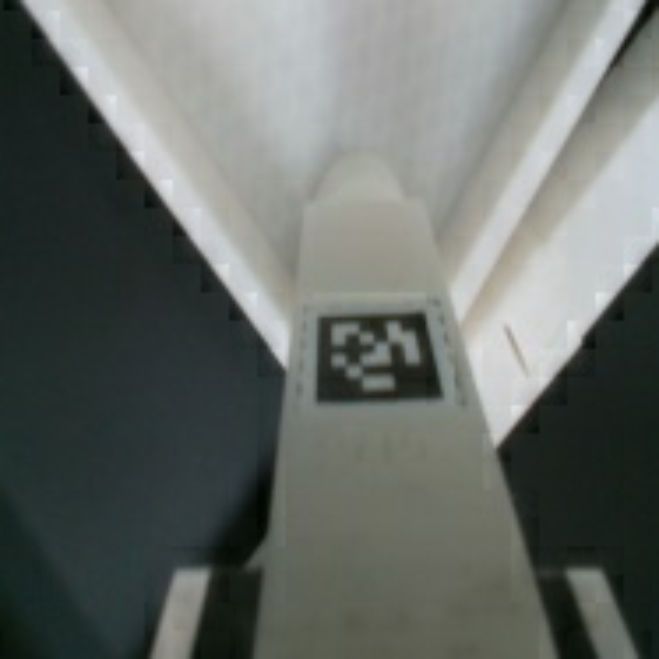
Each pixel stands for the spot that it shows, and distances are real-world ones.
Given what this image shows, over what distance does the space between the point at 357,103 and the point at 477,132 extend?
0.038 m

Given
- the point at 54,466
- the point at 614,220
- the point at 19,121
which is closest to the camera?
the point at 614,220

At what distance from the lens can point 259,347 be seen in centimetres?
18.7

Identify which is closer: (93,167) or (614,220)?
(614,220)

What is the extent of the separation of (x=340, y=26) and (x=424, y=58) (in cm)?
2.6

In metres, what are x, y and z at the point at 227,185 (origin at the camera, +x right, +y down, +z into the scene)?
(-0.032, -0.025, 0.174)

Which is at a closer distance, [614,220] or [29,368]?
[614,220]

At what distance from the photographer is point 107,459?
0.194 metres

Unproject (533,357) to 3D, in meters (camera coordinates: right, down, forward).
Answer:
(0.059, 0.005, 0.159)

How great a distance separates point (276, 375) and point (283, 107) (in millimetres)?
51

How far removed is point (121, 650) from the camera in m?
0.208

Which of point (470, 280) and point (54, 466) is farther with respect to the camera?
point (54, 466)

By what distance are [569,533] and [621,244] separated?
75 millimetres

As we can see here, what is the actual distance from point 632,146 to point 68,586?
200mm

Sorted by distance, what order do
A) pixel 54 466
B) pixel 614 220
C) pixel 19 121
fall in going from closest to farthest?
pixel 614 220, pixel 19 121, pixel 54 466

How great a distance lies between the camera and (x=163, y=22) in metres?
0.166

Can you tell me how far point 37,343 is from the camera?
186 mm

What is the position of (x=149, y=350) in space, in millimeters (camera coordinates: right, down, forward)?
(-59, 4, 187)

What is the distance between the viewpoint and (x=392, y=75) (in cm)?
17.0

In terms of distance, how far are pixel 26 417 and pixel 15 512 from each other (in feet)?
0.070

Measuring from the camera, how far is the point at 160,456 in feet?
0.637

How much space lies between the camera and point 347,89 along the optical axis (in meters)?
0.171

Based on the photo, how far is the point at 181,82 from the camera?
0.554ft
